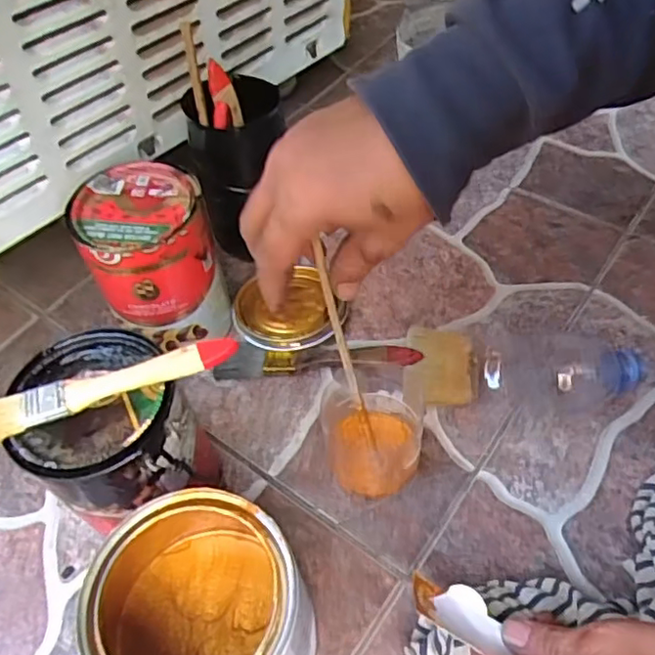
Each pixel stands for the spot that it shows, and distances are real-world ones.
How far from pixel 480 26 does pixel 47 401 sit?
29.3 cm

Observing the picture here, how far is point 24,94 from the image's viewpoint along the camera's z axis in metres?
0.445

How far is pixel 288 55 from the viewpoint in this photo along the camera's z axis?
649 mm

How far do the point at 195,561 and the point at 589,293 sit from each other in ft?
1.331

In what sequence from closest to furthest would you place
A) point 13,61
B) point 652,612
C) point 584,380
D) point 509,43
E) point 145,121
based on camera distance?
1. point 509,43
2. point 652,612
3. point 13,61
4. point 584,380
5. point 145,121

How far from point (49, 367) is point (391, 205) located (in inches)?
9.58

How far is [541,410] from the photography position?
0.490m

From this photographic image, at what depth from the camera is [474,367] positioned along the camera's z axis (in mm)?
495

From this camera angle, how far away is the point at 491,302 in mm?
557

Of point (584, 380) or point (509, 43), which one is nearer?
point (509, 43)

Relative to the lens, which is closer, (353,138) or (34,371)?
(353,138)

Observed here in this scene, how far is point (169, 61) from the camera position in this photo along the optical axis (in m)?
0.530

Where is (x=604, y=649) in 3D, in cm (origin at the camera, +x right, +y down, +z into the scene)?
(12.7, 14.8, 28.3)

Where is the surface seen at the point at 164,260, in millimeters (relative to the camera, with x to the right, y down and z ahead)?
(-118, -49, 447)

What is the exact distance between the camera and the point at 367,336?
0.544 metres

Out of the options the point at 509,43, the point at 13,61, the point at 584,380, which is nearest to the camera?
the point at 509,43

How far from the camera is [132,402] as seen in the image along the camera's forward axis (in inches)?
14.36

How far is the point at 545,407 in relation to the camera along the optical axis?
0.491 metres

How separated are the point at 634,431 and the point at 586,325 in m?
0.104

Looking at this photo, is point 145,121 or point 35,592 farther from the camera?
point 145,121

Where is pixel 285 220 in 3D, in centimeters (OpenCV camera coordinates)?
(-1.9, -4.8, 27.6)

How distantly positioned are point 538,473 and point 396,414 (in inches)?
4.51

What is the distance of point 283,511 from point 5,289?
372 mm
